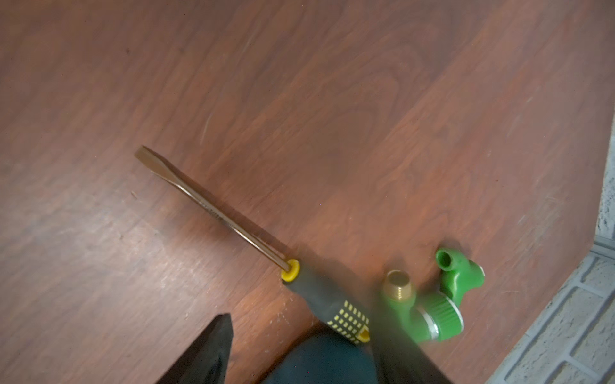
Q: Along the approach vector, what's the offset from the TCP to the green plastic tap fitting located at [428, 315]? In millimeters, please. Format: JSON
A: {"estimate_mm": 70}
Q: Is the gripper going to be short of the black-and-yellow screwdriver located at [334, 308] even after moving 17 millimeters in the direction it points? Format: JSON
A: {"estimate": true}
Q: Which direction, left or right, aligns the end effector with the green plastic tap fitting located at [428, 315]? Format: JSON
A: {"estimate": "right"}
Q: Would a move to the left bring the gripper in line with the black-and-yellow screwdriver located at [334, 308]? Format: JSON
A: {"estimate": false}
